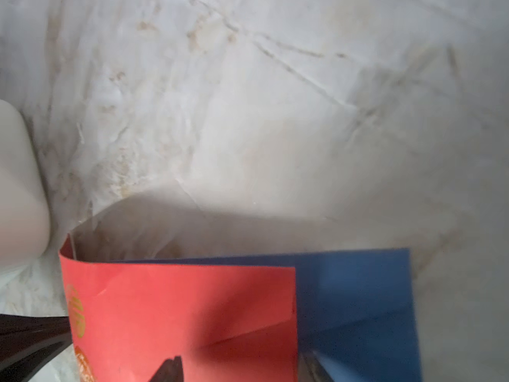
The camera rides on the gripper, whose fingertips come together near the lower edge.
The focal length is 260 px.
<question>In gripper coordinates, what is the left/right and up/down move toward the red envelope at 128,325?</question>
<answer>The sideways and vertical offset from the gripper's axis to the red envelope at 128,325 is 6.1 centimeters to the left and 2.1 centimeters down.</answer>
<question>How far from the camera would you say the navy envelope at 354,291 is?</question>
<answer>Estimated at 9.3 centimeters.</answer>
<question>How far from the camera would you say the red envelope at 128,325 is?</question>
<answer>Estimated at 14.0 centimeters.</answer>
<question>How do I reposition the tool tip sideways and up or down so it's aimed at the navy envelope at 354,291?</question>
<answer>Approximately 4.0 centimeters to the right and 2.6 centimeters up.</answer>
